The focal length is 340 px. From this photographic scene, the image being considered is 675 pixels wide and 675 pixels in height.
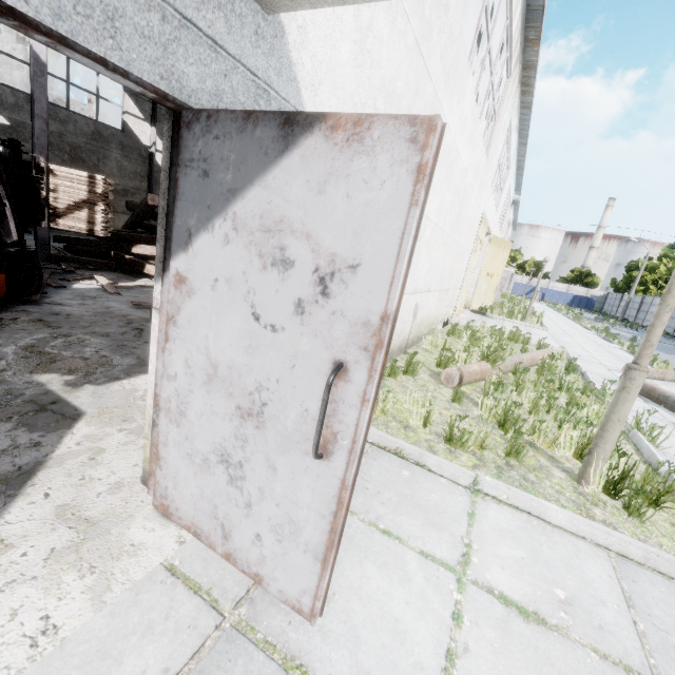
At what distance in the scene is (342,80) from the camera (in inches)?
98.8

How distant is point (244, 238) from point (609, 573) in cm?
330

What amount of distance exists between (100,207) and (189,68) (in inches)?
211

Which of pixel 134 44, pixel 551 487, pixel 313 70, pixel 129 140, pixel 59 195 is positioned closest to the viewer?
pixel 134 44

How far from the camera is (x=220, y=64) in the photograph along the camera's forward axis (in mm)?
1629

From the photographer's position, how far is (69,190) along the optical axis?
5473 mm

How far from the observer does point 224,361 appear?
5.31ft

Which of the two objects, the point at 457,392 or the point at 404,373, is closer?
the point at 457,392

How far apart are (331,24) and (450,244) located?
21.7 feet

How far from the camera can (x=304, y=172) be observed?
129 centimetres

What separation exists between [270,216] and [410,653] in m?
2.16

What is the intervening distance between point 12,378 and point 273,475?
3.07 meters

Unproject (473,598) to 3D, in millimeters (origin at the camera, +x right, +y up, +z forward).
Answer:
(807, -1554, 2010)

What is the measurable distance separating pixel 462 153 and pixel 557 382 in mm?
4777

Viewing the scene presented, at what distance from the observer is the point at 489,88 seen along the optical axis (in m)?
7.61

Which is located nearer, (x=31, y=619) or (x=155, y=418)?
(x=31, y=619)

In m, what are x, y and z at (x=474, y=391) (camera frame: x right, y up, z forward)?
(2.27, -0.90, 5.61)

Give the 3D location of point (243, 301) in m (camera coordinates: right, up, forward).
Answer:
(-0.42, 0.16, 1.51)

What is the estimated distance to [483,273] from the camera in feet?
57.0

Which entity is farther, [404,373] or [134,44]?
[404,373]

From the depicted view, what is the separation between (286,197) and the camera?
1.34 metres

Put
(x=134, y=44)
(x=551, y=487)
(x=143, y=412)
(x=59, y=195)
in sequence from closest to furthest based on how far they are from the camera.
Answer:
(x=134, y=44) → (x=143, y=412) → (x=551, y=487) → (x=59, y=195)

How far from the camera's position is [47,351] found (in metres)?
3.71
